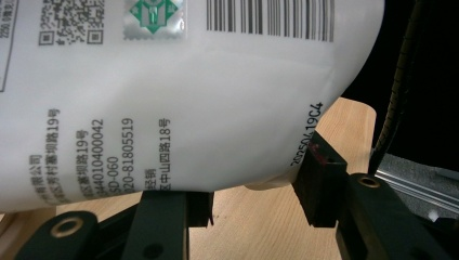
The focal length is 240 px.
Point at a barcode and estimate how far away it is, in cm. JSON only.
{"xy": [300, 18], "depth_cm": 6.1}
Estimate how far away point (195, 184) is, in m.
0.066
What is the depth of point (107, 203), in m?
0.200
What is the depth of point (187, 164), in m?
0.063
